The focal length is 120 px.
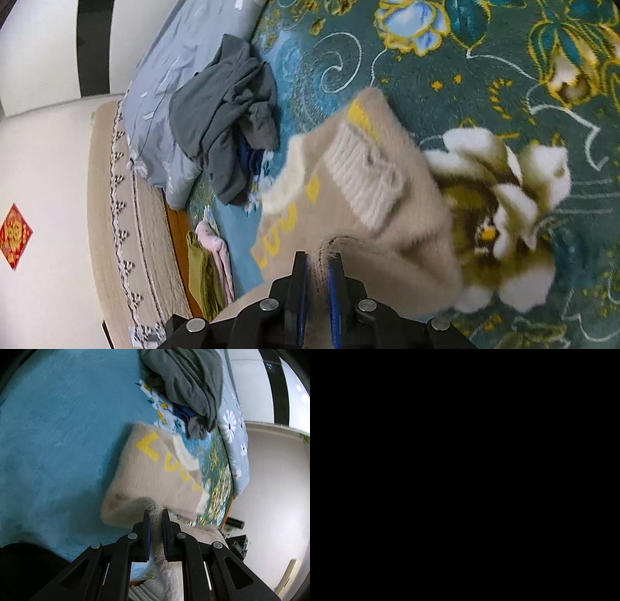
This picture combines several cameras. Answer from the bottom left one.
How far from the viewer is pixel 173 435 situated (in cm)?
26.6

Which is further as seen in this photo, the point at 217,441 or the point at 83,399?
the point at 217,441

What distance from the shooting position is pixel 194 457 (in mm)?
396

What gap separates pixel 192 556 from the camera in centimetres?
5.6

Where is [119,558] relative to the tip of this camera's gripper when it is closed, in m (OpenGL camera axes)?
(-0.019, -0.009, 0.074)

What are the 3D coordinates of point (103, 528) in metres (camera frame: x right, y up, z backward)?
(-0.104, -0.099, -0.219)

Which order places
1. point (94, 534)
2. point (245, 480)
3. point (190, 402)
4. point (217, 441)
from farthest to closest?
1. point (245, 480)
2. point (217, 441)
3. point (190, 402)
4. point (94, 534)

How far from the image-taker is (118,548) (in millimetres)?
64

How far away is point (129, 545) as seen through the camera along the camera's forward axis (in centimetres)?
7.0

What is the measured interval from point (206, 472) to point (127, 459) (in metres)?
0.39

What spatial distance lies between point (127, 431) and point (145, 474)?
0.315 feet

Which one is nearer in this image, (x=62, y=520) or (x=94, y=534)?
(x=62, y=520)

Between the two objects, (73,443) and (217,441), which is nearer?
(73,443)

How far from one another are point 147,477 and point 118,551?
16.4 centimetres

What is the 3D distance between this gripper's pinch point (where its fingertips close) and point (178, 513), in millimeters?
197

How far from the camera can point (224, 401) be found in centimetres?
43.5

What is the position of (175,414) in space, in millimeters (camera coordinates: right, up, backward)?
(60, 190, -297)

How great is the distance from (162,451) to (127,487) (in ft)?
0.32

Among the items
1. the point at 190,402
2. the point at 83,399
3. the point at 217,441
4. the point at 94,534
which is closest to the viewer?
the point at 83,399

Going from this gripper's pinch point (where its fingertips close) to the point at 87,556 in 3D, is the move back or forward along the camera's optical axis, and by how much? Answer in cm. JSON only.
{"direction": "back", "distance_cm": 7.7}

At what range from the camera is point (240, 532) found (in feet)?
4.70

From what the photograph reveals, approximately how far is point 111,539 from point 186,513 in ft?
0.71

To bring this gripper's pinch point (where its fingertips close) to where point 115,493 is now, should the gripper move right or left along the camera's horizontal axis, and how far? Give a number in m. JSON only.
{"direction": "left", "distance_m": 0.067}

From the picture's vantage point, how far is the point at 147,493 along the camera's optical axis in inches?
8.80

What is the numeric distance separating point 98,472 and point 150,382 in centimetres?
24.0

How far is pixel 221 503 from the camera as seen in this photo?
2.462 feet

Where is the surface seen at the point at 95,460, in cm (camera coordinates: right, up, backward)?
(-10.3, 3.7, -19.1)
